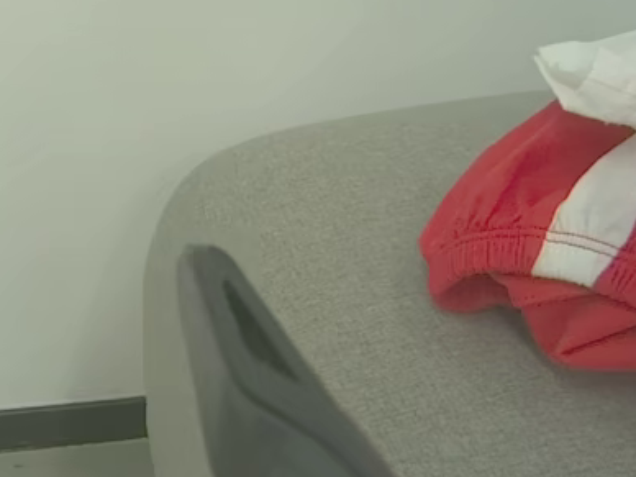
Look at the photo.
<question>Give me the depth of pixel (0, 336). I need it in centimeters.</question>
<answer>about 66.1 cm</answer>
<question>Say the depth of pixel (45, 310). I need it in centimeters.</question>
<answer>about 65.8 cm</answer>
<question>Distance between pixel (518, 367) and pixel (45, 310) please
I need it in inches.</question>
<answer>about 17.4 in</answer>
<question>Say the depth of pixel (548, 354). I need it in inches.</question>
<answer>about 12.5 in</answer>
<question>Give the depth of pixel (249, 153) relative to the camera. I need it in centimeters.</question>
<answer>about 52.6 cm</answer>
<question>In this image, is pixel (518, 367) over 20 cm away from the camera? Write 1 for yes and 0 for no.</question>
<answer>1</answer>
